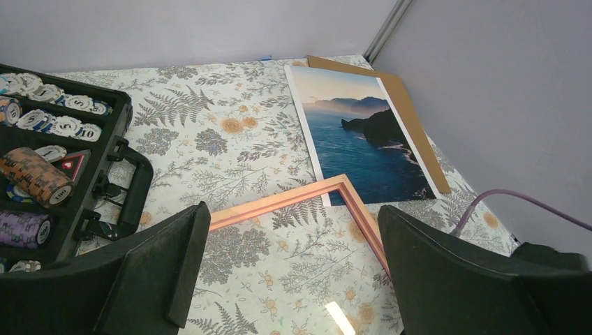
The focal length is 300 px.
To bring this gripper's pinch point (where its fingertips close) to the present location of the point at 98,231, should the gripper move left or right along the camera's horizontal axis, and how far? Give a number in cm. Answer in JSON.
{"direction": "left", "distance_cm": 24.7}

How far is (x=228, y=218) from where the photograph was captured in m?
0.47

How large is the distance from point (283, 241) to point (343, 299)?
0.13m

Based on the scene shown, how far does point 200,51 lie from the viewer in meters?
0.63

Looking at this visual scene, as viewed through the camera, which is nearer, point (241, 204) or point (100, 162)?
point (100, 162)

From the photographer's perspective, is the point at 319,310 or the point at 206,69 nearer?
the point at 319,310

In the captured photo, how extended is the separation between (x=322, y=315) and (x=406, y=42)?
760 millimetres

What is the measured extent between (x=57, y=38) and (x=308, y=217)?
0.50m

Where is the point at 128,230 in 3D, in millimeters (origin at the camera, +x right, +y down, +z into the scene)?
(-228, 81, 402)

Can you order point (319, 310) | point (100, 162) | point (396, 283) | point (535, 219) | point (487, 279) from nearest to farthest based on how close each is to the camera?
point (487, 279)
point (396, 283)
point (100, 162)
point (319, 310)
point (535, 219)

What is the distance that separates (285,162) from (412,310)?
0.48m

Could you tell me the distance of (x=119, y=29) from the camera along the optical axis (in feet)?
1.68

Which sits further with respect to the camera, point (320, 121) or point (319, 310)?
point (320, 121)

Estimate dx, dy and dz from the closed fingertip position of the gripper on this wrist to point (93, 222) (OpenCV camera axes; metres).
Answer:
(-0.252, 0.045, 0.220)

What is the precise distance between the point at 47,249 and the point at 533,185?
0.91 metres

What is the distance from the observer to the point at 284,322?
0.42 m

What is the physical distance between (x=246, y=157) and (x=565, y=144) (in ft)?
2.18

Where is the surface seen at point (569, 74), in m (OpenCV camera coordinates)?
(0.543, -0.193, 0.594)

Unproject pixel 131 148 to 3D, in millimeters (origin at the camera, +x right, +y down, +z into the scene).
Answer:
(-272, -37, 490)

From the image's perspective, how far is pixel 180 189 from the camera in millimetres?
479

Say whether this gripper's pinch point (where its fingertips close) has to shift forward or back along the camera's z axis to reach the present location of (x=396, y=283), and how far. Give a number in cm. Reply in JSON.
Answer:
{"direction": "back", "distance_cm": 2.5}

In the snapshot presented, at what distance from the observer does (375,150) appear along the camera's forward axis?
2.251 feet

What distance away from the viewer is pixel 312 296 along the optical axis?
45.5cm

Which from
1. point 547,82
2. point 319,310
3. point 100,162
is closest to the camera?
point 100,162

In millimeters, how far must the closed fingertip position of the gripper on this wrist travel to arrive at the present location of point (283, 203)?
376

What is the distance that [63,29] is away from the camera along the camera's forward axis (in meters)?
0.47

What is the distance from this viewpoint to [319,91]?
0.74 meters
